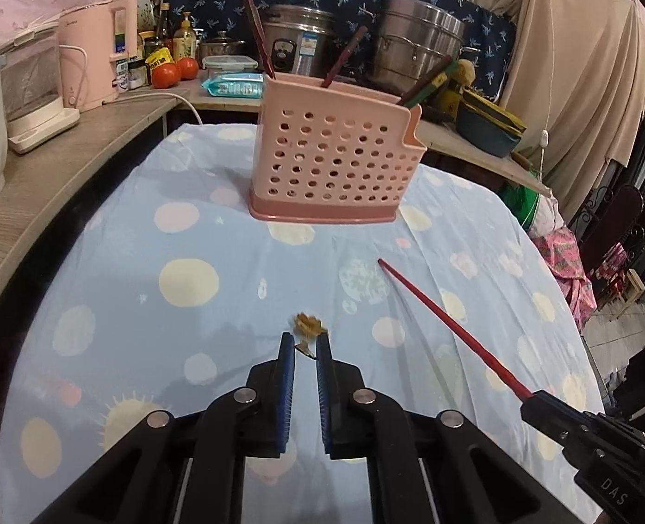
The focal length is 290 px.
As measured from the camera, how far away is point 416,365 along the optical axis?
0.215m

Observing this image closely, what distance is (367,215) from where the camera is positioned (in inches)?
13.06

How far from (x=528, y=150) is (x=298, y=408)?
142.5 cm

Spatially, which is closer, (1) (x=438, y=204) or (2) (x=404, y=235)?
(2) (x=404, y=235)

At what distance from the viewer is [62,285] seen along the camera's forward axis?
176mm

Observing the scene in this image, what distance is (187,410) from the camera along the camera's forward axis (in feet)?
0.497

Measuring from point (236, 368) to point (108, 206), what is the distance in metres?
0.239

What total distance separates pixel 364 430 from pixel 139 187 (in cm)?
34.4

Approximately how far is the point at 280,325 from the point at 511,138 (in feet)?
2.740

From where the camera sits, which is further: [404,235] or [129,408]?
[404,235]

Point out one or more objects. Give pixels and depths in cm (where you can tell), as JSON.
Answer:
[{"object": "pink kettle", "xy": [96, 54]}, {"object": "holder", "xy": [332, 165], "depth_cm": 26.6}, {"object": "wooden counter", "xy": [50, 170]}, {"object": "gold spoon", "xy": [307, 325], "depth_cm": 21.6}, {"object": "chopstick", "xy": [443, 318]}]

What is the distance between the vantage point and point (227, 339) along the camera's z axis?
19.5 centimetres

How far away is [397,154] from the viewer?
0.279 metres

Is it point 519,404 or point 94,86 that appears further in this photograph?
point 94,86

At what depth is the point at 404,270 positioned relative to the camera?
0.290 meters

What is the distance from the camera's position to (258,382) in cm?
8.9

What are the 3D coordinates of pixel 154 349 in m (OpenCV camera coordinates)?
(-0.120, 0.063, 0.172)

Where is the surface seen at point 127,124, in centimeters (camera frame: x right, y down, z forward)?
(-29.5, -21.5, 32.5)
